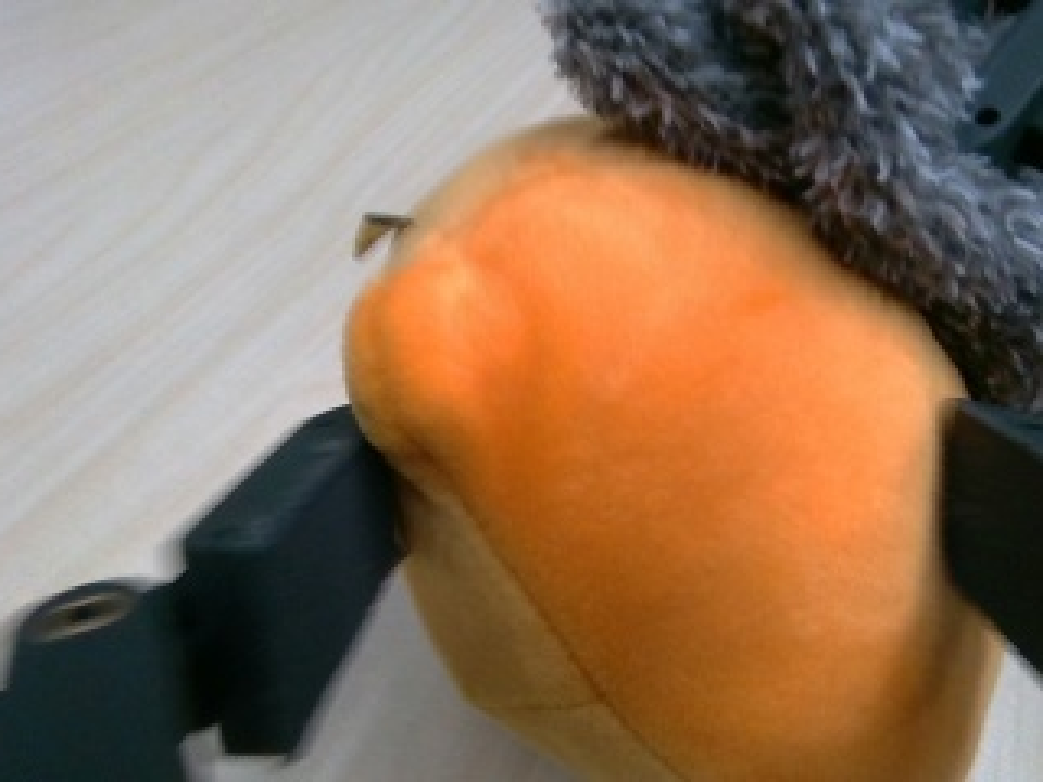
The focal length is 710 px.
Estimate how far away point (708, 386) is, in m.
0.076
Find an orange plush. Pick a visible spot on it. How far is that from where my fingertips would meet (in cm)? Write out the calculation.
Where the fingertips would meet: at (663, 438), depth ≈ 11.4 cm
Orange plush: at (646, 395), depth ≈ 7.5 cm
Forward = object depth − fingertip depth = 7.5 − 11.4 = -3.9 cm
Right of the fingertips ≈ -0.5 cm
Down from the fingertips ≈ -0.7 cm
Distance = √(forward² + right² + down²) = √((-3.9)² + (-0.5)² + (-0.7)²) = 4.0 cm
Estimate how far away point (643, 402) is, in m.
0.075
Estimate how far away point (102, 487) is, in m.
0.188
